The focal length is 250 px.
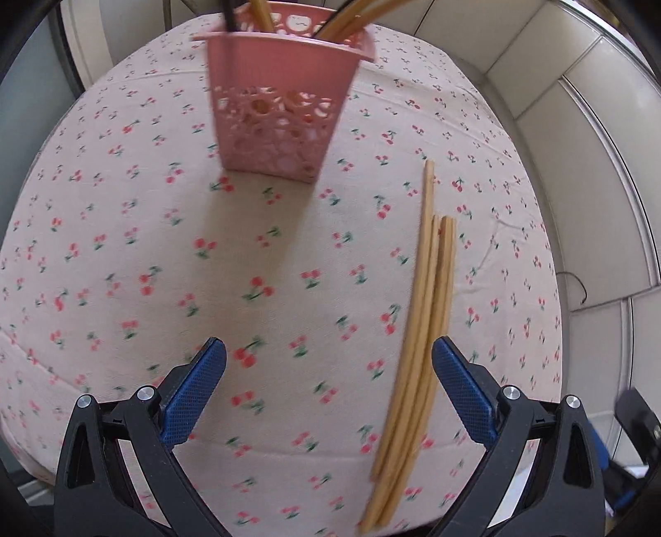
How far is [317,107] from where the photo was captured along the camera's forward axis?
0.104m

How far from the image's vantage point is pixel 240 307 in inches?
5.32

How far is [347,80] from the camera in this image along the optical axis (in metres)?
0.087

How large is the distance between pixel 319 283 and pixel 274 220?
48 millimetres

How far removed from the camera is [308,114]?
0.356 feet

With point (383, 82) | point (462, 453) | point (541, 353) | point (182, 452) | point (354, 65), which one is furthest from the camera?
point (383, 82)

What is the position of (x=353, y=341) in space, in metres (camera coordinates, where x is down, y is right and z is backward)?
(0.042, 0.013, -0.145)

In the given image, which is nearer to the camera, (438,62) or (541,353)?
(541,353)

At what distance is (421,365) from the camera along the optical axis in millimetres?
145

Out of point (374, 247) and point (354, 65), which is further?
point (374, 247)

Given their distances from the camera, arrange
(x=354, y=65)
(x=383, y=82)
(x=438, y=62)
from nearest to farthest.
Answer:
1. (x=354, y=65)
2. (x=383, y=82)
3. (x=438, y=62)

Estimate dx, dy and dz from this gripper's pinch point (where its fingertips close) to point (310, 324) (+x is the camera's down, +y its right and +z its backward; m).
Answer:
(-0.004, -0.011, -0.012)

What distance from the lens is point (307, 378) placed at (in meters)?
0.133

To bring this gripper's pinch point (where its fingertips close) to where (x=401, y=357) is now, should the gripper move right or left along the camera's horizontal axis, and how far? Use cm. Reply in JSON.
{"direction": "right", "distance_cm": 4.4}

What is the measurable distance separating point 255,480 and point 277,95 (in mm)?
207

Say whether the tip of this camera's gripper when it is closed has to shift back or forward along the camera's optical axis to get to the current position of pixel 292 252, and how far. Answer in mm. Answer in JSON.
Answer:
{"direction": "forward", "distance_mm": 21}

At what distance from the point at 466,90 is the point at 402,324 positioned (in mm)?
352

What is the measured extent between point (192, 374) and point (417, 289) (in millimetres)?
136

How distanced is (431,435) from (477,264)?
5.36 inches

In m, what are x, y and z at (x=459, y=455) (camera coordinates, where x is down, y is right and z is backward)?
(0.140, 0.097, -0.136)

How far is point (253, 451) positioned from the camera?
11.3 centimetres

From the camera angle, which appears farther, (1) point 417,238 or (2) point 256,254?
(1) point 417,238

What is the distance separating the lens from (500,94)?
0.722 m

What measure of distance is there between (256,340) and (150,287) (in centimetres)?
7.3

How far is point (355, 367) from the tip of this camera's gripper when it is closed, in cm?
2.8

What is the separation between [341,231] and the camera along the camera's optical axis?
0.531 ft

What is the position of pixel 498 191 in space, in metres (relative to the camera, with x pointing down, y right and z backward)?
(-0.083, 0.177, -0.218)
